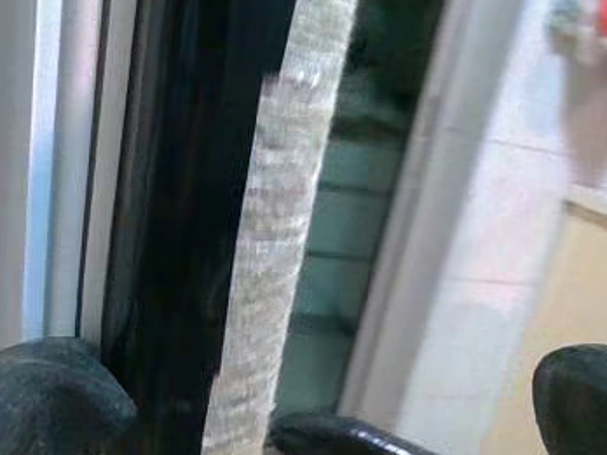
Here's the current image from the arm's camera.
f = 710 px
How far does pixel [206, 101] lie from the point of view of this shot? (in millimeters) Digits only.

79

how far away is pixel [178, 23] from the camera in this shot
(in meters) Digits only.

0.077

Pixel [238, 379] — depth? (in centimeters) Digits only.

9.4

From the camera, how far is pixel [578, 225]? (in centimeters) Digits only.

114.5

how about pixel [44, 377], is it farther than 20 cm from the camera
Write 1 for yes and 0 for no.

0

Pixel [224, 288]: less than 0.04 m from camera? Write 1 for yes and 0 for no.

0

